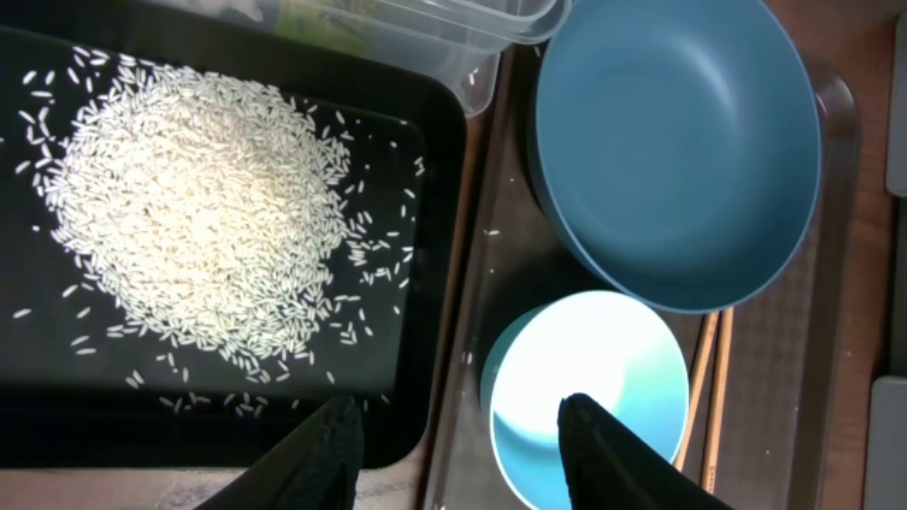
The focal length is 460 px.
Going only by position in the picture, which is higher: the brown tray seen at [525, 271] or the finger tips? The brown tray seen at [525, 271] is higher in the picture.
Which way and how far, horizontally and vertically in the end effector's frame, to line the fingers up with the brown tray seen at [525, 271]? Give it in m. In the gripper frame, pointing the fingers straight at the brown tray seen at [525, 271] calls for a shift of 0.042 m right and 0.059 m down.
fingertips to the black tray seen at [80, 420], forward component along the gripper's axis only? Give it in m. Approx. 0.082 m.
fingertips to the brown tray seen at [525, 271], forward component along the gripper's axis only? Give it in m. Approx. 0.176 m.
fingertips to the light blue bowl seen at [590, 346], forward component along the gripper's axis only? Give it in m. Approx. 0.160 m.
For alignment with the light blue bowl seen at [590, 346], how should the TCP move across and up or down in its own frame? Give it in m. To line the gripper up with the light blue bowl seen at [590, 346] in its own frame, it should move 0.083 m right and 0.103 m down.
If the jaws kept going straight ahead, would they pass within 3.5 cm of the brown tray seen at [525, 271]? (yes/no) No
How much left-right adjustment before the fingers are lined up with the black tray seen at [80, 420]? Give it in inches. 6.8 in left to line up with the black tray seen at [80, 420].
